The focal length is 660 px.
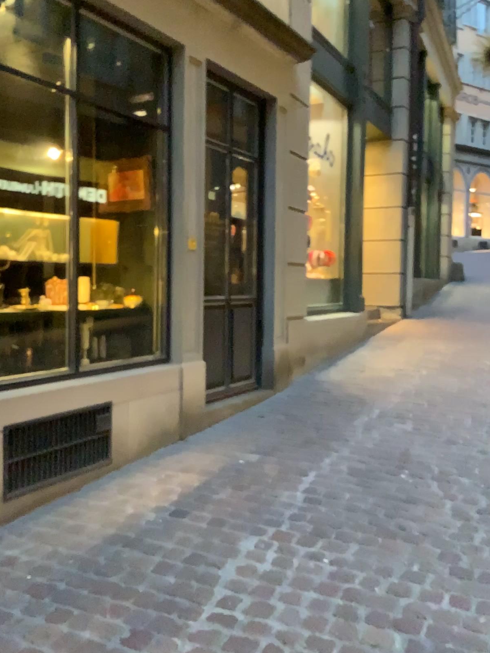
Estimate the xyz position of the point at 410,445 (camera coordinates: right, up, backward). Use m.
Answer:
(0.99, -0.71, -4.01)

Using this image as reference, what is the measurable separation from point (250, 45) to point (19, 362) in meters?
2.87

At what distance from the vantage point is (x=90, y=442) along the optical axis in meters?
3.50

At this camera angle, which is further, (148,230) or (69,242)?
(148,230)

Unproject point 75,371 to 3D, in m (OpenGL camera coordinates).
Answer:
(-0.90, -0.24, -3.51)

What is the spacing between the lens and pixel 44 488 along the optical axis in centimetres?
324

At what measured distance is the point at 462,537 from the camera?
2850 mm

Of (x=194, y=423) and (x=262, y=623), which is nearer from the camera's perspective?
(x=262, y=623)

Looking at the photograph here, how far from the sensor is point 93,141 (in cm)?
435

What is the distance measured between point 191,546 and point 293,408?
2.20m

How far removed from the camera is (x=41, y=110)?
347 cm

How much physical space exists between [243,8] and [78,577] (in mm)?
3779

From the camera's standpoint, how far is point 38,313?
364cm

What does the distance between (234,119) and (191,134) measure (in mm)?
617

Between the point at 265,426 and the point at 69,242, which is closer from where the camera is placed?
the point at 69,242

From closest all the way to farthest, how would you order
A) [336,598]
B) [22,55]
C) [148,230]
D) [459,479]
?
[336,598]
[22,55]
[459,479]
[148,230]

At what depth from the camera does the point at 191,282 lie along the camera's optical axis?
14.0 ft

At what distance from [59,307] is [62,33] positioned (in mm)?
1432

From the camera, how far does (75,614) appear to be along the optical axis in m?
2.28

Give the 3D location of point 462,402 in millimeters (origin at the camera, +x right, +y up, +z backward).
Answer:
(1598, -555, -4919)

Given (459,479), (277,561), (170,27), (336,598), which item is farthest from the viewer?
(170,27)

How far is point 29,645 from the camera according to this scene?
6.95 ft

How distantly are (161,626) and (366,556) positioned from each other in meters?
0.90
